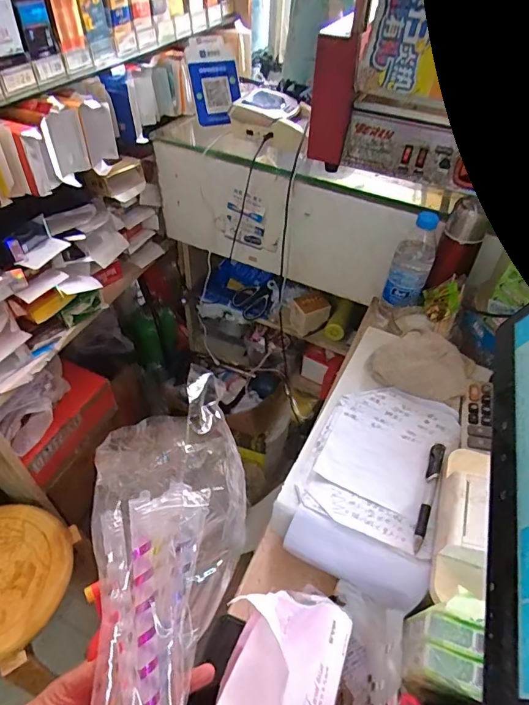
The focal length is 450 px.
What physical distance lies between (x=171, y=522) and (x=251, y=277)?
36.11 inches

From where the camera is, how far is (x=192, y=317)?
4.114ft

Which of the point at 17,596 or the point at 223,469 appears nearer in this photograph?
the point at 223,469

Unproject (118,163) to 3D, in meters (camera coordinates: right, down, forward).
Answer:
(-0.291, -0.376, 0.887)

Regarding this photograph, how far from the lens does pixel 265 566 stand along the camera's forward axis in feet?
1.762

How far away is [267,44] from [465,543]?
1548 mm

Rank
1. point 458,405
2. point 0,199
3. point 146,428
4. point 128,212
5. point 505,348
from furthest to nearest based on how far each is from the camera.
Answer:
point 128,212
point 0,199
point 458,405
point 505,348
point 146,428

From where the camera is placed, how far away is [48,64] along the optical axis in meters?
0.711

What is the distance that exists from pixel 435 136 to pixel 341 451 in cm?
54.4

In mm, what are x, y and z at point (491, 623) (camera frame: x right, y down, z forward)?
(153, 182, 299)

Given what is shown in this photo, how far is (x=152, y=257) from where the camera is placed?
3.522ft

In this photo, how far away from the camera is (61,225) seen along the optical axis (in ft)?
2.738

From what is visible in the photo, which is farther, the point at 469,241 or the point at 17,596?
the point at 17,596

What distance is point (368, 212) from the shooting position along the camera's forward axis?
850mm

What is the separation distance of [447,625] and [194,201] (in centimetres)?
88.9

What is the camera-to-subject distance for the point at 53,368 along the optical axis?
0.945m

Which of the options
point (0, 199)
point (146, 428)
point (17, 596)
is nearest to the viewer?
point (146, 428)

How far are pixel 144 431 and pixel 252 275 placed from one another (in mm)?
909

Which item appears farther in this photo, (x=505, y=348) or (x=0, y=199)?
(x=0, y=199)

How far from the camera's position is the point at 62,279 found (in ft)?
2.679

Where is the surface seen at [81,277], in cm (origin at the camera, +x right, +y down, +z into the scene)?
(-36.3, -14.9, 88.2)

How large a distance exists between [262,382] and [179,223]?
19.39 inches

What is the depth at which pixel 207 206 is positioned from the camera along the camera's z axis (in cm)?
98.6
